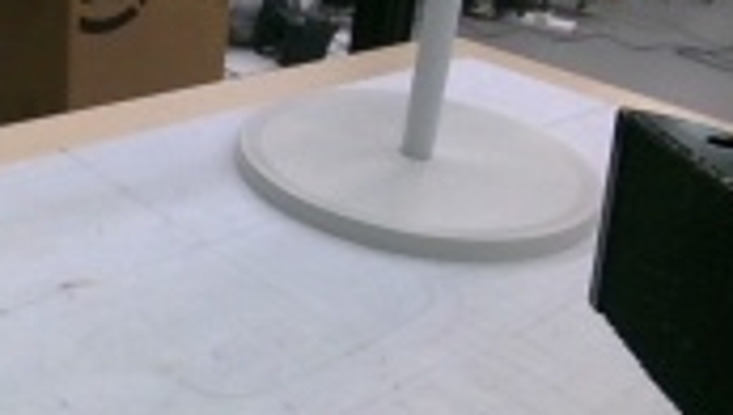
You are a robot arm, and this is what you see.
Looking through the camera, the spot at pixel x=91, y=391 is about 334 millimeters away.
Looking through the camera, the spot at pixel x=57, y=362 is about 344 millimeters away.
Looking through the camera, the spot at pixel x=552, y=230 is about 489 millimeters away.
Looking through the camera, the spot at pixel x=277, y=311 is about 402 millimeters away.
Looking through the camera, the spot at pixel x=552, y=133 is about 653 millimeters away.
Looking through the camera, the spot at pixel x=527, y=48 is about 3226 millimeters away.
